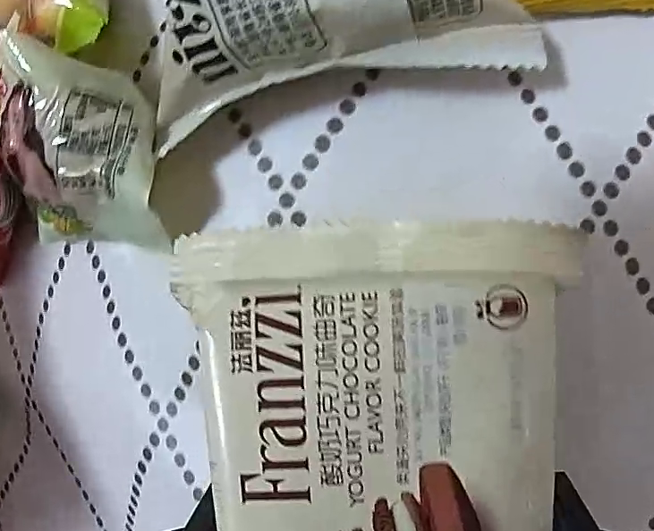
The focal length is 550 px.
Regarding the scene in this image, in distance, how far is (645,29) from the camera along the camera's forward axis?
0.433 feet

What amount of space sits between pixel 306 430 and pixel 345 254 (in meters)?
0.027

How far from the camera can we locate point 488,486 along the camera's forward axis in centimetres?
7.5

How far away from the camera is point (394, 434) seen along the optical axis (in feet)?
0.254

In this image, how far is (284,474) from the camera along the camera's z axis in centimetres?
7.9

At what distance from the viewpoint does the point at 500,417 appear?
0.075 m

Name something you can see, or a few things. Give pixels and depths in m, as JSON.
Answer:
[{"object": "cream Franzzi chocolate cookie pack", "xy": [384, 447], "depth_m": 0.077}]

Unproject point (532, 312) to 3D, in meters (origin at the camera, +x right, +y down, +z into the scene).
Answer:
(0.030, 0.006, 0.076)

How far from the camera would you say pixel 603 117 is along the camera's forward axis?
13.4cm

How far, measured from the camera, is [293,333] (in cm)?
8.2

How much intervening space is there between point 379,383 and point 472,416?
0.57 inches

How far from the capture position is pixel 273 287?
0.270 ft

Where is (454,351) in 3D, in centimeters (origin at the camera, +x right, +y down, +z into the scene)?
(1.8, 1.2, 7.7)
